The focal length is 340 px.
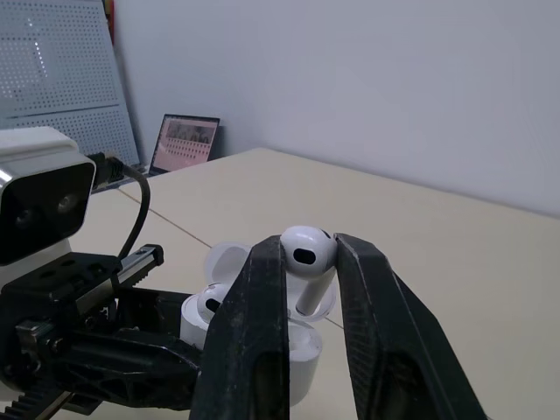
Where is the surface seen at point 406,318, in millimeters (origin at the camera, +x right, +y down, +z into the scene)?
(24, 20, 64)

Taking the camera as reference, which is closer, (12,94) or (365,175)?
(365,175)

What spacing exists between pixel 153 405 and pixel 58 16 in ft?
4.39

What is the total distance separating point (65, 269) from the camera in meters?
0.15

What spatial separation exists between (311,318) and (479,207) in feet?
1.73

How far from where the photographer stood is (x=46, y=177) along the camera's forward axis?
0.13 m

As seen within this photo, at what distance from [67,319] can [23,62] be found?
4.136ft

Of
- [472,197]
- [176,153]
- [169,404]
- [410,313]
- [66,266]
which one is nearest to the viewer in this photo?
[410,313]

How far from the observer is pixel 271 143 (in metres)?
0.90

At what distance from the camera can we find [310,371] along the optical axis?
0.11m

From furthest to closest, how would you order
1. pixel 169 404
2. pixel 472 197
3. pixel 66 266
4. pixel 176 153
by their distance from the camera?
pixel 176 153 > pixel 472 197 > pixel 66 266 > pixel 169 404

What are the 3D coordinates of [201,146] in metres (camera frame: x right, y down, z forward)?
(-0.224, -0.187, 0.964)

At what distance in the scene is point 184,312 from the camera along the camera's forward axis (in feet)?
0.40

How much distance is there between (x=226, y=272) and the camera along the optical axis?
0.13m

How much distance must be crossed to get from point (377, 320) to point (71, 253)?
158mm

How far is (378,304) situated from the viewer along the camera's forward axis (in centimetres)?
6.6

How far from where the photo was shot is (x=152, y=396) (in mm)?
110

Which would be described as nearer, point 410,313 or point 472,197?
point 410,313

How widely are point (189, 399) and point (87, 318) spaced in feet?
0.20

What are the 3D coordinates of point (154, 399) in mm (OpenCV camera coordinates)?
(-41, 61, 110)

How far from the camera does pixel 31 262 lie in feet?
0.47

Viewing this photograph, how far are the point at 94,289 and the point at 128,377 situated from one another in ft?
0.17

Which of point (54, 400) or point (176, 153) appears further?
point (176, 153)
